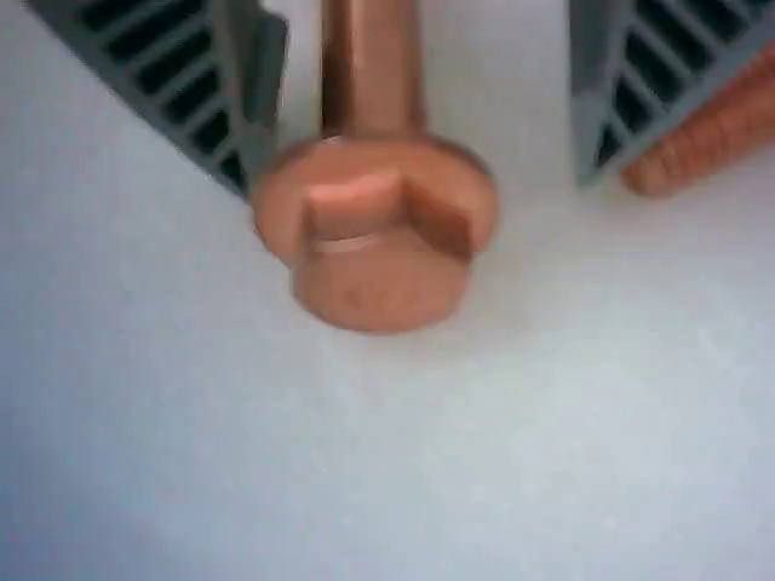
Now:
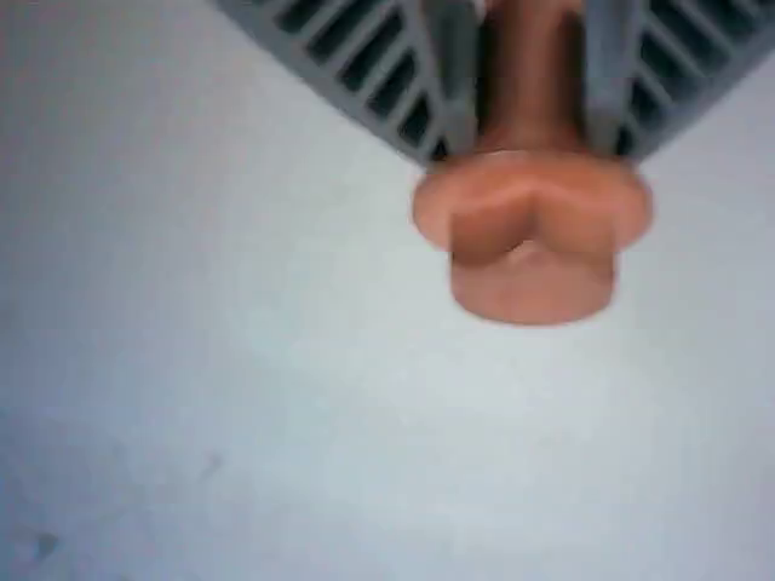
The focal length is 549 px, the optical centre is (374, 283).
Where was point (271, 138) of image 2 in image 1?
out of view
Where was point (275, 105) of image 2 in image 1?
out of view
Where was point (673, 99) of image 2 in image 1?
on the gripper
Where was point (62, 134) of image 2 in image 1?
out of view
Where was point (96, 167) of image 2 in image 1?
out of view
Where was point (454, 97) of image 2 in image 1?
moved
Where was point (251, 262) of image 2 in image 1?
out of view
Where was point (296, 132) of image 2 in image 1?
out of view
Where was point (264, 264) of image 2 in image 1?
out of view
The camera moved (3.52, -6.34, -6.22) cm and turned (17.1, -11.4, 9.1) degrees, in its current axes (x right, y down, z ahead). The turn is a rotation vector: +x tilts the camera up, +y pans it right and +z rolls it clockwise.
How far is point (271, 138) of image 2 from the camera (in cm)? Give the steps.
Same point in image 1: out of view, so can't triangulate
Depth by eye ≈ 13.6 cm
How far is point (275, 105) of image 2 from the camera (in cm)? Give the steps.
Same point in image 1: out of view, so can't triangulate
Depth by eye ≈ 13.4 cm
